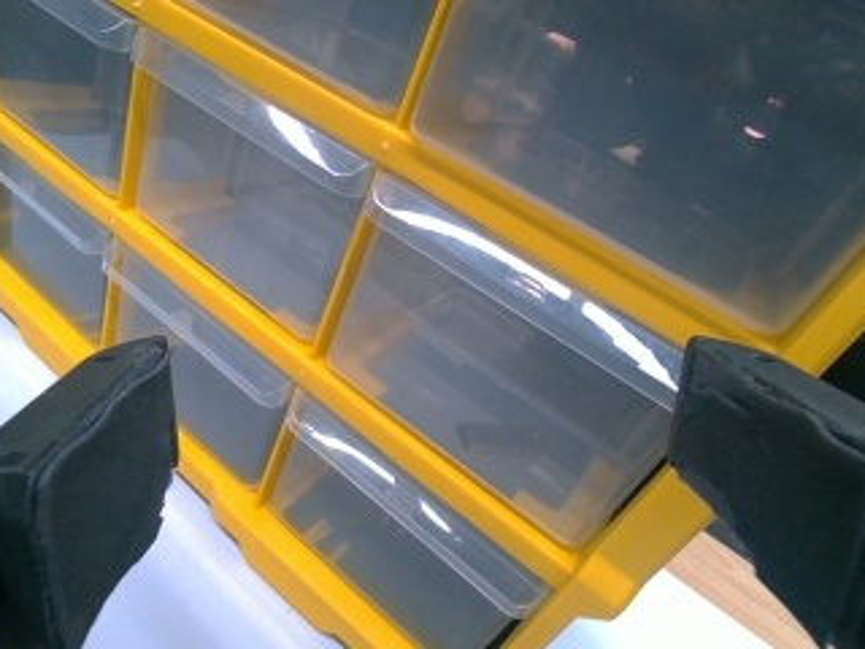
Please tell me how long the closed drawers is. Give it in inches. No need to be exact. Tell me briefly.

A ruler laid along the closed drawers would read about 4 in.

